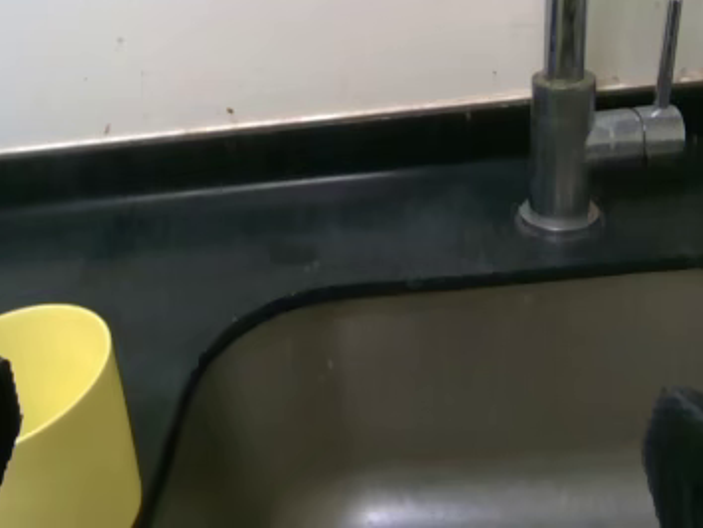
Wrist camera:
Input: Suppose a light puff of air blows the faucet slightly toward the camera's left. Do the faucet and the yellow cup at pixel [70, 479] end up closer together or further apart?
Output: closer together
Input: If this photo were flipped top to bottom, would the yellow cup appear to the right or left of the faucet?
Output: left
